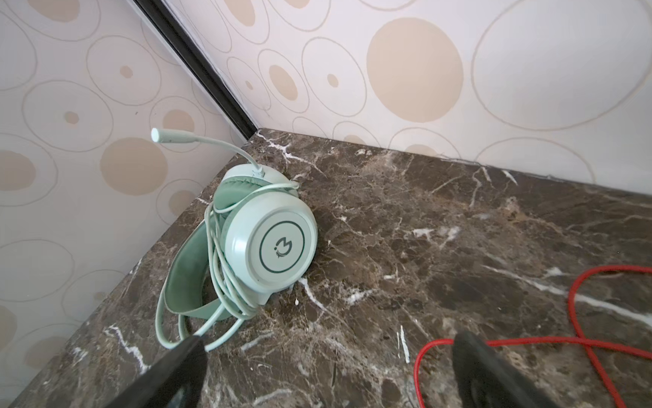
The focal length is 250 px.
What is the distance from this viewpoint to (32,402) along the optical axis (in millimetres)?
388

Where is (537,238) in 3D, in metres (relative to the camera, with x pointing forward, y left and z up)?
(0.210, -0.177, -0.027)

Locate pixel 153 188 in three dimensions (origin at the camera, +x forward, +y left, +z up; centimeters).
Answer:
(52.9, 35.3, 2.9)

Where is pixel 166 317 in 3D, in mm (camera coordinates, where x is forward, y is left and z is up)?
(363, 224, -149)

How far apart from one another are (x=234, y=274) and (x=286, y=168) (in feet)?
0.743

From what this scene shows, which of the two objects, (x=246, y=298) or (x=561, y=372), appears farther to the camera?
(x=246, y=298)

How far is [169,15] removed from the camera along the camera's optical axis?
44.8 cm

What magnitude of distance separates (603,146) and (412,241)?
165mm

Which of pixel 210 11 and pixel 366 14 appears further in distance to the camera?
pixel 210 11

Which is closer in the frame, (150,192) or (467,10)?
(467,10)

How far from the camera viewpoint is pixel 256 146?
1.753 ft

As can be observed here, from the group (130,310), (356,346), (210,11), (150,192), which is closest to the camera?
(356,346)

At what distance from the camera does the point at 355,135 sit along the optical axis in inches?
15.11

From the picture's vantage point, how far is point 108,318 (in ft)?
1.388

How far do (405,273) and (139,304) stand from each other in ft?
1.351

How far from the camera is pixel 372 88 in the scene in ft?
0.990

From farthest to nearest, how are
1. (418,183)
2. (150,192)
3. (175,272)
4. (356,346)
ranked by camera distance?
(150,192)
(175,272)
(418,183)
(356,346)

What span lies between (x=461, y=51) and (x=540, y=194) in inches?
5.50

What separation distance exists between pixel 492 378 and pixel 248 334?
10.50 inches

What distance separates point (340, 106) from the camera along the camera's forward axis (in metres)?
0.362

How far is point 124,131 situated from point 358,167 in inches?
17.31

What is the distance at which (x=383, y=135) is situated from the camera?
0.347 meters

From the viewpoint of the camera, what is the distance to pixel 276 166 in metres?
0.457
